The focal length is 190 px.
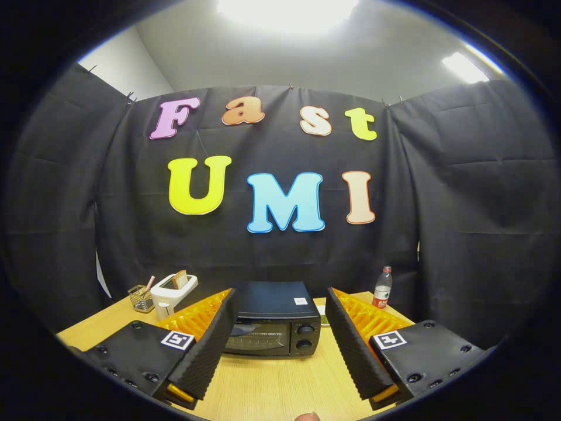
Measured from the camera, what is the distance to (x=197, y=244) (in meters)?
0.84

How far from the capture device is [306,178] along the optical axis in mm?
929

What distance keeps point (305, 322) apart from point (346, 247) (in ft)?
2.05

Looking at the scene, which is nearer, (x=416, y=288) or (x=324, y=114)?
(x=416, y=288)

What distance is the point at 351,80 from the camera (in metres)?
1.18

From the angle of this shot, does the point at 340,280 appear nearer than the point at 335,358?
No

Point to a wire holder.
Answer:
[141, 297]

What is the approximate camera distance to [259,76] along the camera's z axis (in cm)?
118.5

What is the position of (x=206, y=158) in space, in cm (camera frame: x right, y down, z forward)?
(-37.9, -30.7, 90.2)

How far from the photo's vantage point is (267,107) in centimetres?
97.1

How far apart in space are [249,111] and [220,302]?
44.56 inches

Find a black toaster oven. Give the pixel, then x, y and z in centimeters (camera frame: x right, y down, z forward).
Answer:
(274, 318), at (-1.3, 25.7, 34.1)

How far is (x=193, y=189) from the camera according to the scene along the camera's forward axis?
2.878 feet

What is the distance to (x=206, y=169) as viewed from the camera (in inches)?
35.27

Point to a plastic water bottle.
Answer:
(381, 287)

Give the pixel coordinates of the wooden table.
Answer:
(269,380)

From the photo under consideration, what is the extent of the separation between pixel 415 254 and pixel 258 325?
2.912 feet

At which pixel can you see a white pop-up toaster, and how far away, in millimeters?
[173,292], 463 millimeters

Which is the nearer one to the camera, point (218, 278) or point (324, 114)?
point (218, 278)

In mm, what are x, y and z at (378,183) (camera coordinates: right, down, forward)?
(538, -177, 954)

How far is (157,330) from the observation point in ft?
0.20

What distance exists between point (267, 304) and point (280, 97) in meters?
1.20
